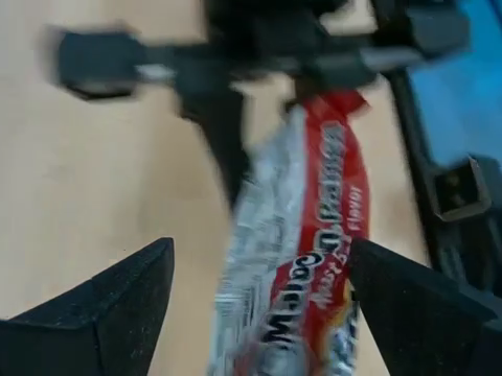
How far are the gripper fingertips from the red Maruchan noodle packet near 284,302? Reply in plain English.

The red Maruchan noodle packet near 284,302 sits 23 mm from the gripper's fingertips.

